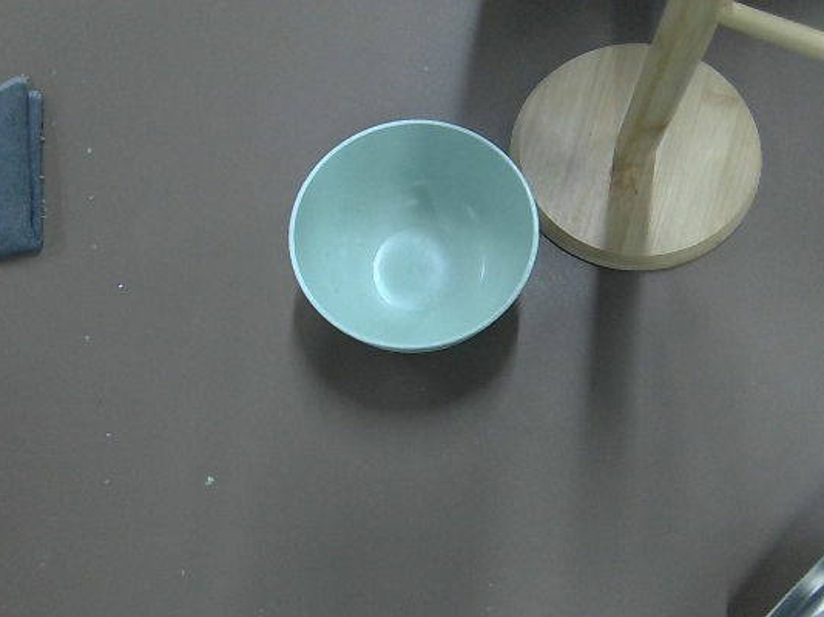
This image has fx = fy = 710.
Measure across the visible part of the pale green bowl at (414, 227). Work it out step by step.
Actual size ~ 13.2 cm
Edge pixels: (289, 236), (537, 236)
Apparent size = 537 - 289 = 248 px
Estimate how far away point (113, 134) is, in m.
0.473
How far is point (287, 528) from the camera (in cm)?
40.1
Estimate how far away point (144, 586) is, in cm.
39.8
